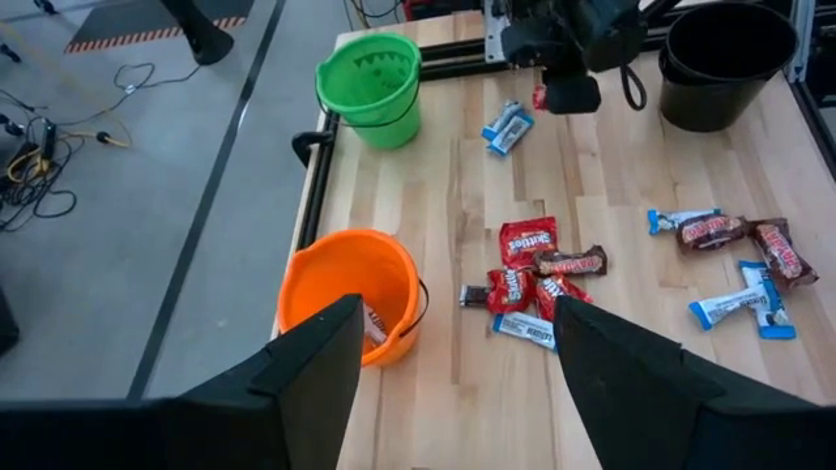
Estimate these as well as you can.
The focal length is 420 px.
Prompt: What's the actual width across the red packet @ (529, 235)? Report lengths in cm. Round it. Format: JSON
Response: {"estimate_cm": 8}

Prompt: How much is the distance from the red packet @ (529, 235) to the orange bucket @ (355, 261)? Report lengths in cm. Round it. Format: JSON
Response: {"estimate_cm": 24}

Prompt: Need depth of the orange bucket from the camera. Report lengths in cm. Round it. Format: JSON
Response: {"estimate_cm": 55}

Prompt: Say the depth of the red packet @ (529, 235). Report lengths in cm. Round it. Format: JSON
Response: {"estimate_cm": 60}

